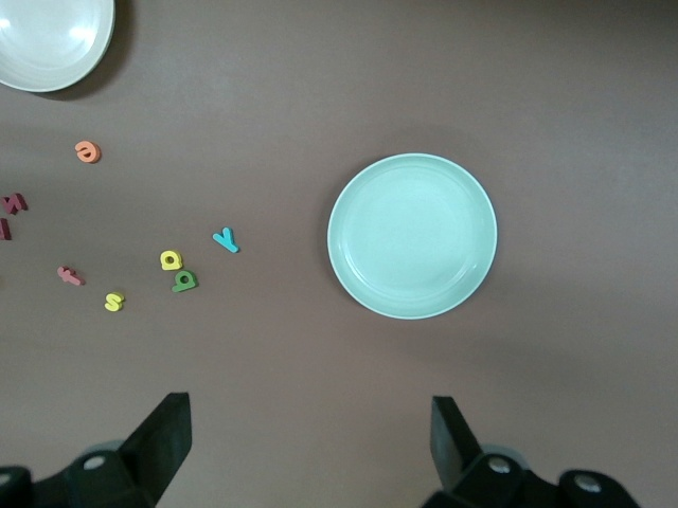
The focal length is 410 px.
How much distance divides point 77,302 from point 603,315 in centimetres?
69.3

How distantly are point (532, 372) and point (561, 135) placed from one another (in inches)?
11.78

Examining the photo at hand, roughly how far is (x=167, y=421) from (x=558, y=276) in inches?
19.69

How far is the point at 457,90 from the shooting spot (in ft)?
1.544

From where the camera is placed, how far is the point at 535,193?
0.489m

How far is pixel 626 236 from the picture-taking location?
1.619ft

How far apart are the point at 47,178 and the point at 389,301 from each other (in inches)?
18.29

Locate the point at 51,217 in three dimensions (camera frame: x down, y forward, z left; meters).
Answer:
(-0.050, 0.531, 0.380)

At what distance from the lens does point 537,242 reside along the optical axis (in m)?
0.501

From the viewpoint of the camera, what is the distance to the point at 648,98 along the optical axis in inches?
18.15

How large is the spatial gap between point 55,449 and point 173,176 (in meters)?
0.456

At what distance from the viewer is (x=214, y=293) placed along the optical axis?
0.540 metres

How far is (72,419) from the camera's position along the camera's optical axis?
1.951 feet

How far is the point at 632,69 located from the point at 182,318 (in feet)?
2.042

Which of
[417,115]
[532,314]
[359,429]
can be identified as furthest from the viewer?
[359,429]

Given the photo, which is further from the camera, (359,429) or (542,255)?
(359,429)

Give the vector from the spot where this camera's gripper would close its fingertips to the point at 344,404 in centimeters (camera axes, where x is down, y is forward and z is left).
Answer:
(14.5, 39.8, -1.5)

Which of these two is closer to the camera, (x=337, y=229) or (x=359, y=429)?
(x=337, y=229)

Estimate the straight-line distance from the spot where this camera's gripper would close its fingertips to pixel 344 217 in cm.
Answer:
34.6

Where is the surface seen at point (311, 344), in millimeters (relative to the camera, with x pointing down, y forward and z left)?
(118, 547, 40)

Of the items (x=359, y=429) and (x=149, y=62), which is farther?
(x=359, y=429)

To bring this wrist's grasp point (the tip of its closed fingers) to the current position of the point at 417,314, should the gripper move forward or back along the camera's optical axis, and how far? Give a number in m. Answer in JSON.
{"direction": "forward", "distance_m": 0.348}

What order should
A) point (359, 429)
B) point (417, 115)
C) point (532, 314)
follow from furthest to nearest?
point (359, 429), point (532, 314), point (417, 115)

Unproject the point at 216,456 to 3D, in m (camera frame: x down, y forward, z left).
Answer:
(0.293, 0.593, 0.182)

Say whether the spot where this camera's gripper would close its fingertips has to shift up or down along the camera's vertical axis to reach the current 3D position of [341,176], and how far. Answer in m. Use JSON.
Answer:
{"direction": "up", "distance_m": 0.156}

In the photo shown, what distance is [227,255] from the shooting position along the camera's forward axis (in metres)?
0.528

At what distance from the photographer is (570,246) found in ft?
1.639
